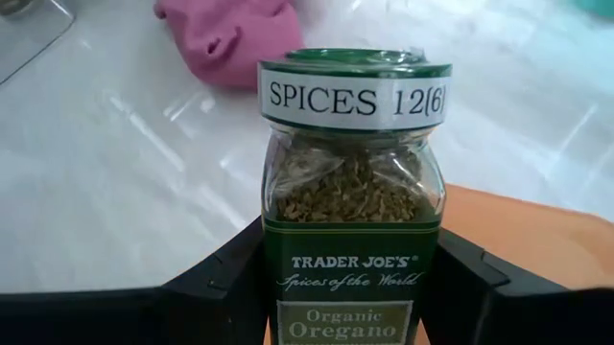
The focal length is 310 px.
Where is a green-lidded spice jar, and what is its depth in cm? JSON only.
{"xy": [355, 101], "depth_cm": 5.9}
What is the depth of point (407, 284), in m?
0.073
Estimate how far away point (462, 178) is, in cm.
18.6
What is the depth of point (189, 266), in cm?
20.1
